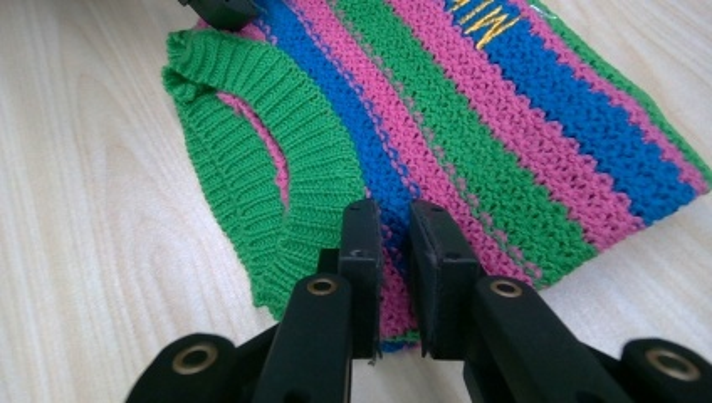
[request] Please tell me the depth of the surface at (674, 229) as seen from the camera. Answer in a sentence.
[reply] The distance from the camera to the surface at (674, 229) comes out to 4.5 inches.
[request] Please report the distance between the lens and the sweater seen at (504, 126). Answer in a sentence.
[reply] The sweater seen at (504, 126) appears at a camera distance of 3.8 inches.
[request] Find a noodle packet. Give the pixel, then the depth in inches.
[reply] I can't find the noodle packet in this picture.
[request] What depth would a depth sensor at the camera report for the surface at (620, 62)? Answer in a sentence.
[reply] From the viewpoint of this photo, the surface at (620, 62) is 5.3 inches away.
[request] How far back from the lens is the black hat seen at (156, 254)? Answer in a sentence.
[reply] I don't see a black hat.
